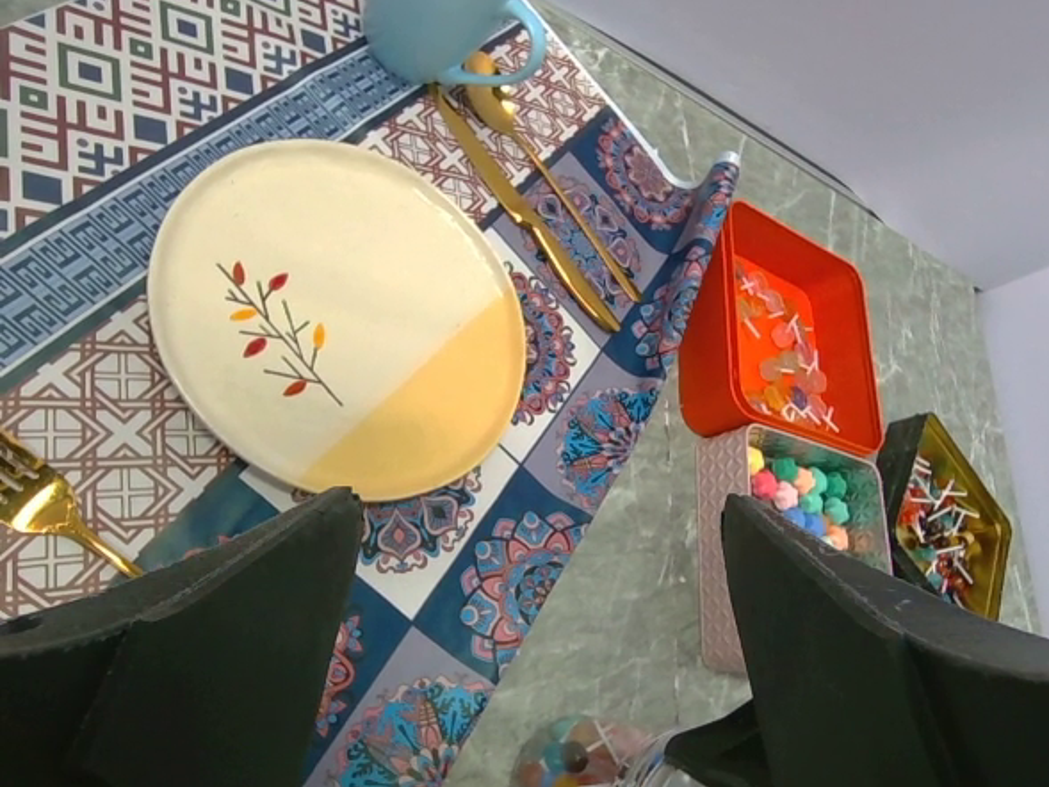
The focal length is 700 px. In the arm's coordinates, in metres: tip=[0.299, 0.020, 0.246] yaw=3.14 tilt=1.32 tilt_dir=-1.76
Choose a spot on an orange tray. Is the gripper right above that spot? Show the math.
Orange tray: at (731, 349)
Going straight down, the gripper lands at: (270, 608)
Gap right in the picture ≈ 0.281 m
Gap up in the picture ≈ 0.202 m
Picture right, in the arm's axes = (cos(yaw), sin(yaw)) = (cos(3.14), sin(3.14)) = (-1.000, 0.002)
Picture up, in the arm's axes = (-sin(yaw), cos(yaw)) = (-0.002, -1.000)
Move = gap right × picture right + gap up × picture up = 0.281 × (-1.000, 0.002) + 0.202 × (-0.002, -1.000) = (-0.281, -0.201) m
New position = tip + move = (0.299, 0.020) + (-0.281, -0.201) = (0.018, -0.181) m
Distance to move = √((-0.281)² + (-0.201)²) = 0.345 m
Lined up (within 0.02 m)? 0.345 ≥ 0.02, so no
